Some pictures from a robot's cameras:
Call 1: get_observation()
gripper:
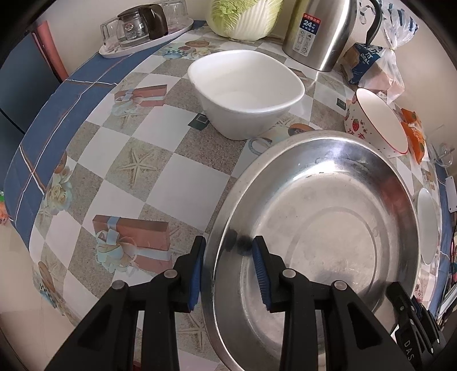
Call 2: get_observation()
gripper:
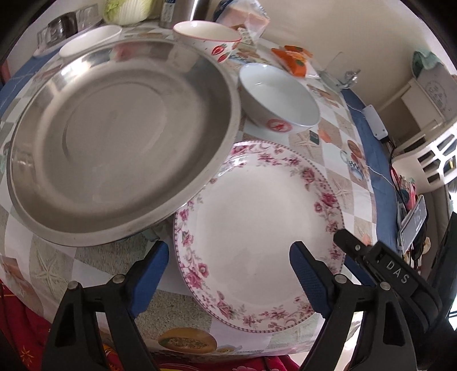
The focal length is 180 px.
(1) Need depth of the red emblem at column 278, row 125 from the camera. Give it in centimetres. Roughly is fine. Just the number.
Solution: 16
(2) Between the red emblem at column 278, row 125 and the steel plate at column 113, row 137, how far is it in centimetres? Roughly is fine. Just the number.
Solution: 16
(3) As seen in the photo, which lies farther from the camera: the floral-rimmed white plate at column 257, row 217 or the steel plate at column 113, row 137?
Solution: floral-rimmed white plate
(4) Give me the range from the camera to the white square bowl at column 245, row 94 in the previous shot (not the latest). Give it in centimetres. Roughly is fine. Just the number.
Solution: 21
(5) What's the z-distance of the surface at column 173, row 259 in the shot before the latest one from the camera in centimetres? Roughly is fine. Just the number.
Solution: 15
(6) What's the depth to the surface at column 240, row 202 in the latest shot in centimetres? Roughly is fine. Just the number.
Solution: 17
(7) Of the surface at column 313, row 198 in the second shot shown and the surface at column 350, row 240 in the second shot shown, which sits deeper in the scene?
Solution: surface at column 313, row 198 in the second shot shown
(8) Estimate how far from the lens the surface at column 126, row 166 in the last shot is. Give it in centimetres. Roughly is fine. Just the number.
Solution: 12
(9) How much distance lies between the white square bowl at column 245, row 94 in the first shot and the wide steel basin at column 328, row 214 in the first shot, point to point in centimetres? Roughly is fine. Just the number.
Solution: 18
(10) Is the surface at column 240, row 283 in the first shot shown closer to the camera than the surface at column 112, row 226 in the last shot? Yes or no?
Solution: No.
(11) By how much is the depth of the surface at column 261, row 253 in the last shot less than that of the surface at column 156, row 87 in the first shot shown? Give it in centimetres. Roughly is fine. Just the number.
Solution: 5
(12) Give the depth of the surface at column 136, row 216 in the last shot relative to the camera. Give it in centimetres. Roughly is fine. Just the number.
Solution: 9
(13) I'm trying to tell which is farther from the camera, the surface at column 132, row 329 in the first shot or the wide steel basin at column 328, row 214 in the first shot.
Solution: wide steel basin at column 328, row 214 in the first shot
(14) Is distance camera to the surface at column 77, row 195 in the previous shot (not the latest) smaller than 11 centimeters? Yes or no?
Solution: No.
